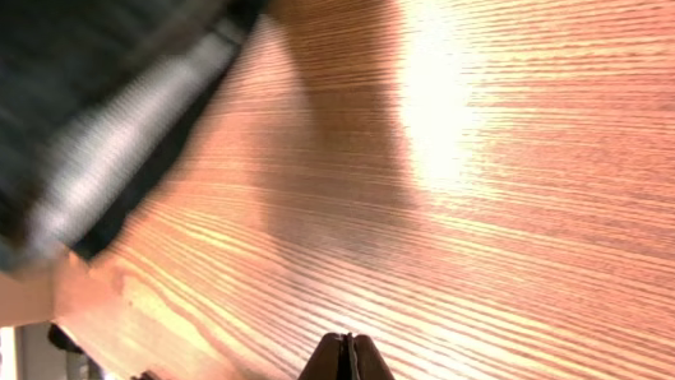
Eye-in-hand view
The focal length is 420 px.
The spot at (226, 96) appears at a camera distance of 38.5 centimetres.
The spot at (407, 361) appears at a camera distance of 26.8 centimetres.
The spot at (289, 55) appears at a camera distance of 32.9 centimetres.
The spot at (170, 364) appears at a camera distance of 48.8 centimetres.
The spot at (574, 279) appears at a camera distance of 20.2 centimetres.
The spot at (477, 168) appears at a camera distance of 23.2 centimetres.
